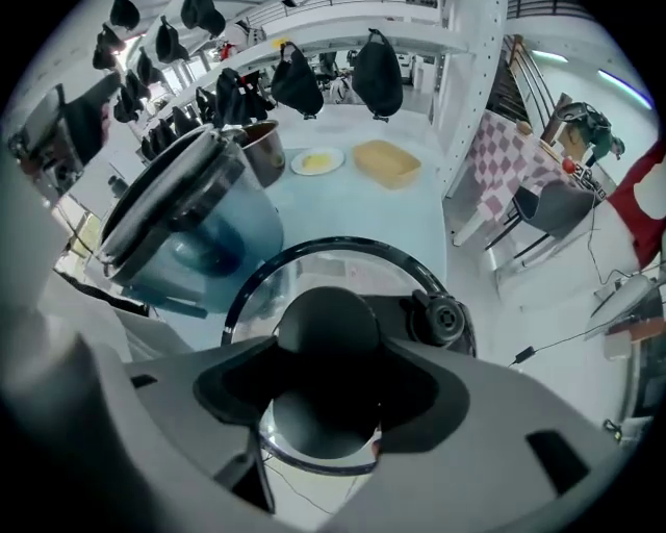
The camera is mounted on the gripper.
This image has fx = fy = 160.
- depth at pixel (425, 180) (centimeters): 33.8
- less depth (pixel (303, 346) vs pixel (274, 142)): pixel (303, 346)
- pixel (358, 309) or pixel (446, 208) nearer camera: pixel (358, 309)
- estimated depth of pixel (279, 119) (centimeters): 59.6
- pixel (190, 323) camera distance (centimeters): 24.6
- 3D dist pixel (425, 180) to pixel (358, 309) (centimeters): 40.4
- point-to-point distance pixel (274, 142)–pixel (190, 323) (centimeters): 44.4
